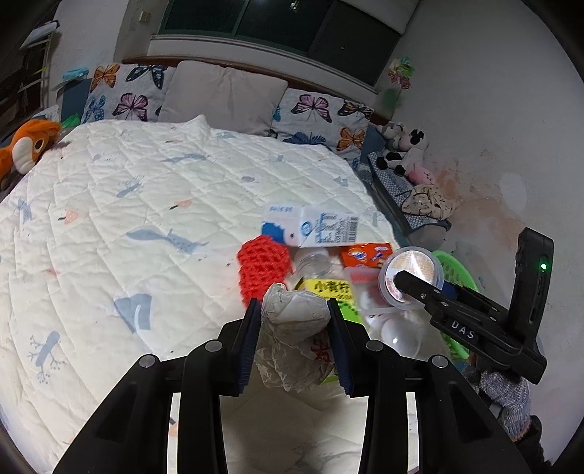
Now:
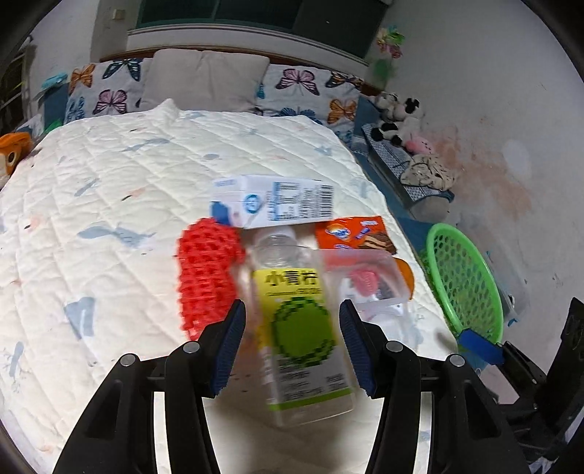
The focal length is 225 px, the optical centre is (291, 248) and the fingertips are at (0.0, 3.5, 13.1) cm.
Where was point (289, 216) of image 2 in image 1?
[328, 240]
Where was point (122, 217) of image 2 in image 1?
[172, 224]
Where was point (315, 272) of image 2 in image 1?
[347, 283]
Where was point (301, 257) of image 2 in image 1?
[332, 272]
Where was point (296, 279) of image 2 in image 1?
[335, 288]
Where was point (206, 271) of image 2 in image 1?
[269, 278]
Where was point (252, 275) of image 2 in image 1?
[301, 283]
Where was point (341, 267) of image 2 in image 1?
[363, 282]
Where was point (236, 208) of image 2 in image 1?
[292, 231]
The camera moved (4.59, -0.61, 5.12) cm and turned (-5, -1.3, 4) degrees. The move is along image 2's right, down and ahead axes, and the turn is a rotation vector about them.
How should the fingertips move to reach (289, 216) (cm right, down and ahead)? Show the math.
Match in image 1: (328, 240)
Lens distortion: small
Corrected for the turn = (328, 240) rotated by (5, 1.3, -4) degrees = (332, 217)
Disparity in x = 332 - 289 = 43 px
Pixels from centre = 332 - 291 = 41 px
Depth = (focal length × move right - pixels from centre × move ahead) / disparity = (225 × 4.59 - 41 × 5.12) / 43 = (1032.75 - 209.92) / 43 = 822.83 / 43 = 19.1 cm
Right of the camera = (x - centre x) × depth / focal length = (289 - 291) × 19.1 / 225 = -0.2 cm
Down from the camera = (y - centre y) × depth / focal length = (216 - 248) × 19.1 / 225 = -2.7 cm
From the fingertips = (right, down, depth) - fingertips = (-0.2, -2.7, 19.1) - (0.0, 3.5, 13.1) = (-0.2, -6.2, 6.0) cm
If I closed now, would that point be between the fingertips? no
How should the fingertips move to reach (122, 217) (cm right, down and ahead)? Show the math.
Match in image 1: (172, 224)
Lens distortion: too large to triangulate
Depth ≈ 19.8 cm
Right of the camera ≈ -18.9 cm
Down from the camera ≈ -3.5 cm
From the fingertips = (right, down, depth) - fingertips = (-18.9, -3.5, 19.8) - (0.0, 3.5, 13.1) = (-18.9, -7.0, 6.7) cm
If I closed now, would that point be between the fingertips? no
